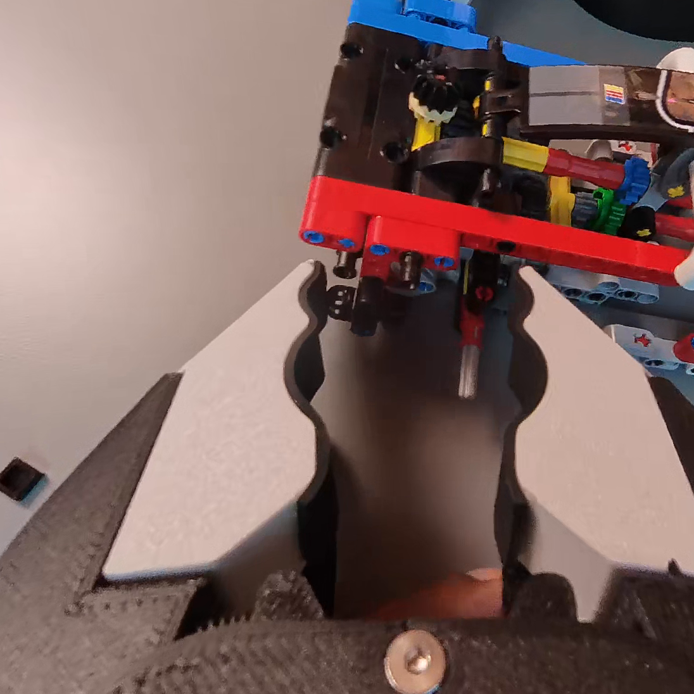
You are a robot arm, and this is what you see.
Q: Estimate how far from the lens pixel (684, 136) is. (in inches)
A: 4.4 inches
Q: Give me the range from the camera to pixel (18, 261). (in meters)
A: 0.166 meters
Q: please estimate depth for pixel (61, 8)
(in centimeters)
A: 20.0 centimeters
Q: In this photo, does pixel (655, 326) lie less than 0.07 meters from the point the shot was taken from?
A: No
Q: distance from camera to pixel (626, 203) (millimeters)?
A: 134 millimeters
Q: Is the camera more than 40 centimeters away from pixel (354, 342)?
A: No
